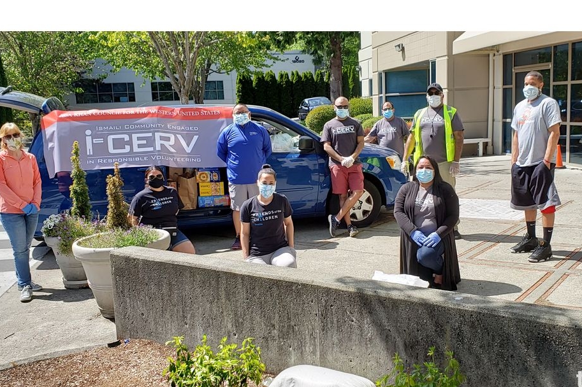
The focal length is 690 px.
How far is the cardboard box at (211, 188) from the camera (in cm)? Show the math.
Edges: (198, 189), (224, 188)
True size ~ 34.5 cm
Size in the image = sqrt((224 - 198)**2 + (189 - 188)**2) = 26 px
Depth = focal length * true size / size in the image = 690 * 34.5 / 26 = 915.6 cm
